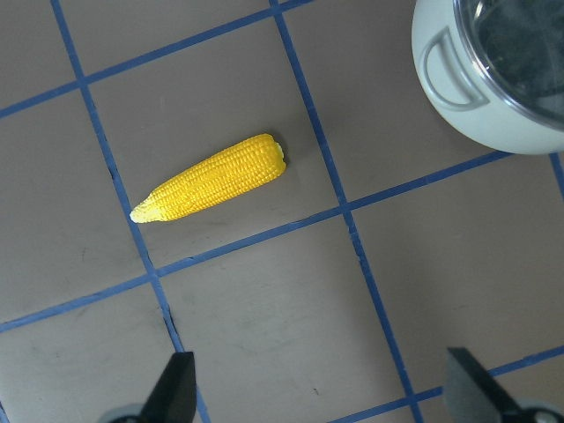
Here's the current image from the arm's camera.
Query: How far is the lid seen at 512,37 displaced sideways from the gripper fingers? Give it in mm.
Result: right: 216 millimetres
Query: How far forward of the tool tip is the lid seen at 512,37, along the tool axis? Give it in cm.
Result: roughly 27 centimetres
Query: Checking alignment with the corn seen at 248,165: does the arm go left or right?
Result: left
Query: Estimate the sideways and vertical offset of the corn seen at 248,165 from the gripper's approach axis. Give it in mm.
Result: left: 51 millimetres and up: 79 millimetres
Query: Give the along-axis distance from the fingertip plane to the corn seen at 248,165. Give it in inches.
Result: roughly 11 inches
